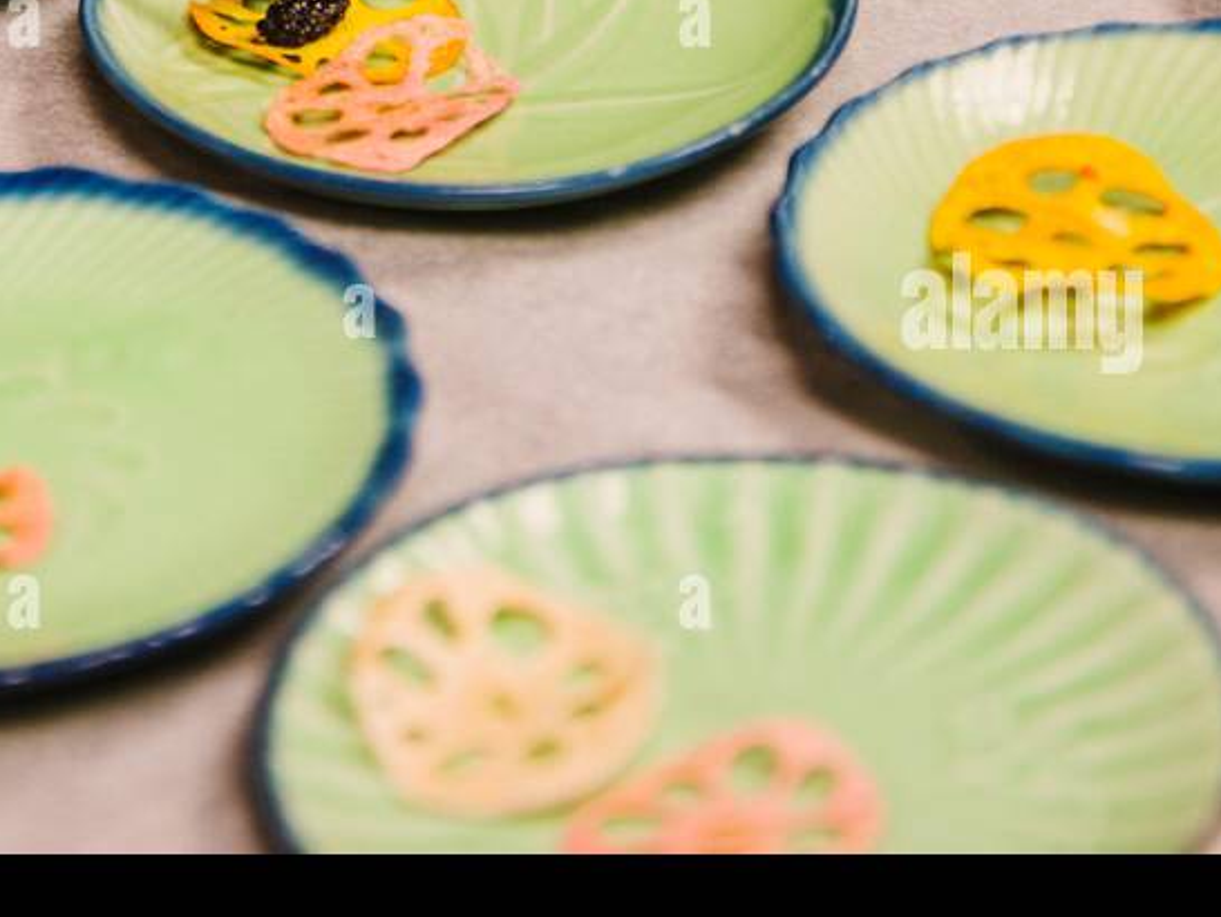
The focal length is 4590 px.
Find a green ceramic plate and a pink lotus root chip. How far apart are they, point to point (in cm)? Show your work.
Green ceramic plate: pixel (826, 638), depth ≈ 77.6 cm
Pink lotus root chip: pixel (741, 799), depth ≈ 74.4 cm
Difference in the image plane ≈ 2.6 cm
Depth difference = 77.6 - 74.4 = 3.2 cm
Total distance = √(difference in the image plane² + depth difference²) = √(2.6² + 3.2²) = 4.1 cm
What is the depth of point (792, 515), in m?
0.795
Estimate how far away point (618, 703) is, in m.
0.761
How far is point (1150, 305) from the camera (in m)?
0.848
